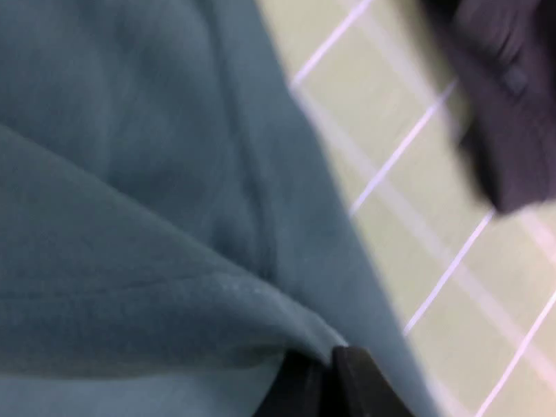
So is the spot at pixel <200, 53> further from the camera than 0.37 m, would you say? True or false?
false
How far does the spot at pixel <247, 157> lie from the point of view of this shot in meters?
0.213 m
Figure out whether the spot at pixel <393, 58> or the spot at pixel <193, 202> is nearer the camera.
the spot at pixel <193, 202>
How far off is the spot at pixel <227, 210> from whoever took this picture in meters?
0.210 m
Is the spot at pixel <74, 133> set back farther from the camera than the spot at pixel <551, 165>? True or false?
false
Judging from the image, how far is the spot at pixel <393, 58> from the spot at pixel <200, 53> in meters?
0.077 m
